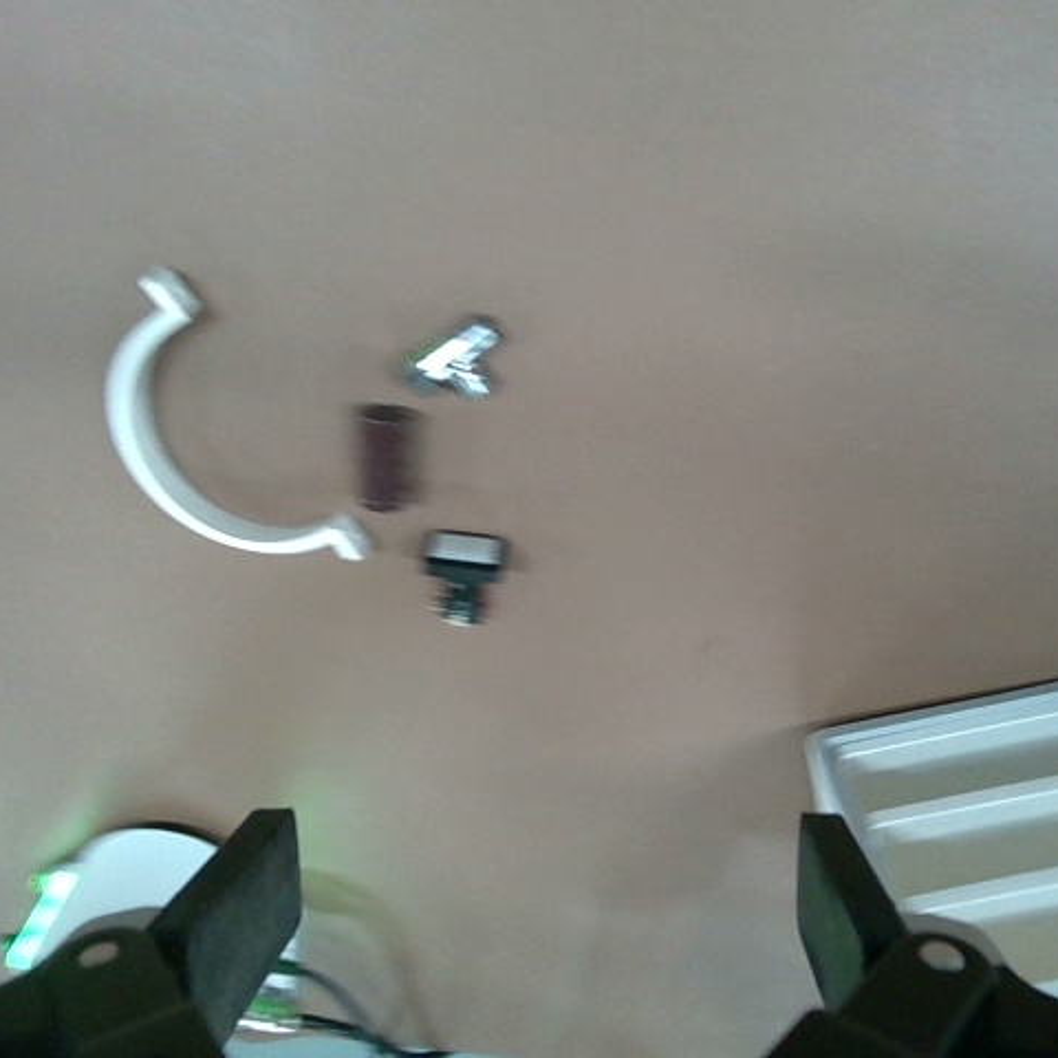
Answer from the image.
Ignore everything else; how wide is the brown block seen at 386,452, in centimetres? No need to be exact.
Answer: 4 centimetres.
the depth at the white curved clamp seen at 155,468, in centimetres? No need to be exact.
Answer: 52 centimetres.
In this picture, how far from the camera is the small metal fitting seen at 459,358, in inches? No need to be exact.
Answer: 19 inches.
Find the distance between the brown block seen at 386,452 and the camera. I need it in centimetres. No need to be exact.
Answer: 51 centimetres.
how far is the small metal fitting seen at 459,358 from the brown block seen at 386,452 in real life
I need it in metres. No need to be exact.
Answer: 0.07 metres.
